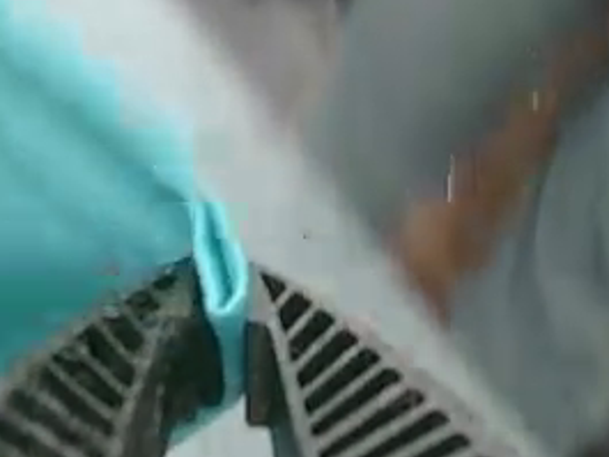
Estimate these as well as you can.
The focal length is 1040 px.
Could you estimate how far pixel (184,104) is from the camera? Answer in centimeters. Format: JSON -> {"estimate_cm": 59.5}
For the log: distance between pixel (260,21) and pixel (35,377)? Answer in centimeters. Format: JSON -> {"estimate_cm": 194.3}
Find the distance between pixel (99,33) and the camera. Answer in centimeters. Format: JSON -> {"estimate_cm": 59.9}
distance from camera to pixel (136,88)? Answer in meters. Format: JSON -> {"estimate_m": 0.586}
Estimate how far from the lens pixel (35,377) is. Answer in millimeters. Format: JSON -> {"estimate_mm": 104}
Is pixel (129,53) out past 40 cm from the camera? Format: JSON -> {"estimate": true}
